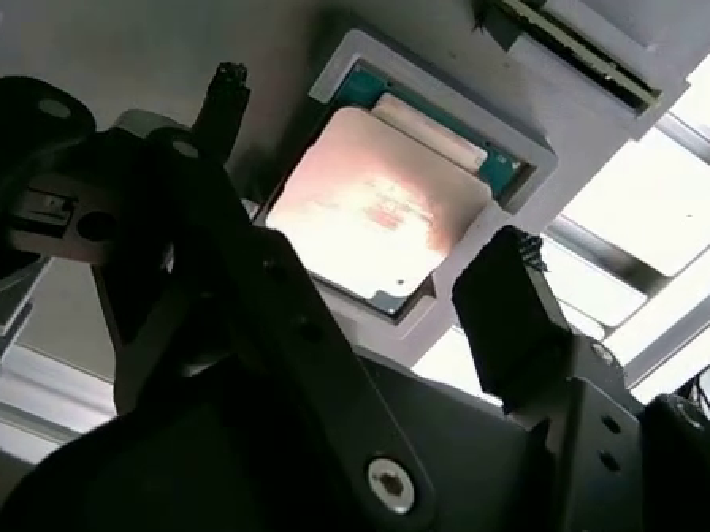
sensor-to-point (281, 30) distance ... 137 millimetres
point (236, 265) range from camera ... 85 millimetres
distance between point (265, 184) and point (281, 30) ... 39 millimetres
depth to point (639, 252) ... 184 millimetres
direct distance point (639, 252)–point (236, 265) ... 139 millimetres
point (585, 322) distance to camera ... 199 millimetres
point (265, 184) depth (from camera) ... 158 millimetres
